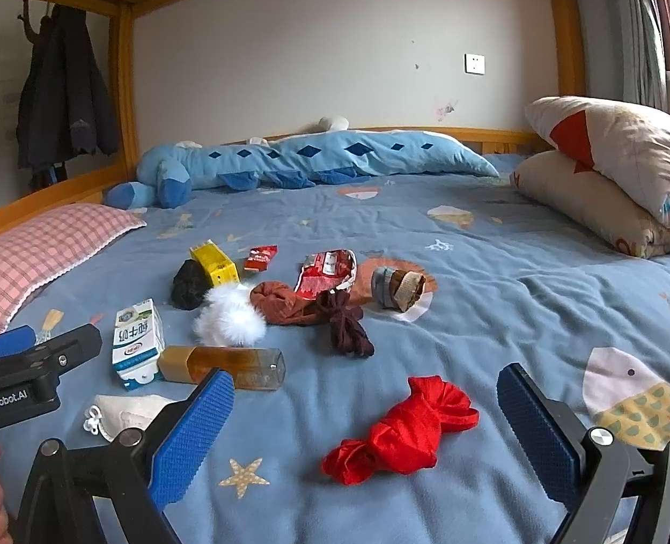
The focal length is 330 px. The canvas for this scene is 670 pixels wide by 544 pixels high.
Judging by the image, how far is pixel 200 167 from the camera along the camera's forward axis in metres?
1.135

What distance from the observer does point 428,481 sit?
0.600 feet

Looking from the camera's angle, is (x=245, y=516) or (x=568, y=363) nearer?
(x=245, y=516)

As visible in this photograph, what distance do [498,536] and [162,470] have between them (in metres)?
0.198

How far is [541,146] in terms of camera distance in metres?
1.195

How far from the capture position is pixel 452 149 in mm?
1071

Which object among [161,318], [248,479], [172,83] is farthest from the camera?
[172,83]

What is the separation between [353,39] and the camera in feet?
3.620

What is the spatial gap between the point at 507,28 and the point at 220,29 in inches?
49.50

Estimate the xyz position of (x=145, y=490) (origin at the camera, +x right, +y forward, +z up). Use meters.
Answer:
(-0.042, 0.050, -0.046)

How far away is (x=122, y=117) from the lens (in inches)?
44.48

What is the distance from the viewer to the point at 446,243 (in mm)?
547

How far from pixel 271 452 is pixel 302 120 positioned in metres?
1.283

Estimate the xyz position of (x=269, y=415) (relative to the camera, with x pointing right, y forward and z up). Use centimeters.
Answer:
(-5.5, 24.7, -11.6)

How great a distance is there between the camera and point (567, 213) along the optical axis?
2.058 feet

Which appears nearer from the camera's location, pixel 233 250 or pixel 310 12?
pixel 233 250

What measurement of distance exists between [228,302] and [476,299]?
28.2 centimetres

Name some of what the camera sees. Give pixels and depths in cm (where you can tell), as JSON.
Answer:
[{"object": "long blue plush", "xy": [286, 163], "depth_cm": 113.1}, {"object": "folded quilt", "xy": [629, 168], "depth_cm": 41.6}, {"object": "pink checked pillow", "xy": [17, 265]}]
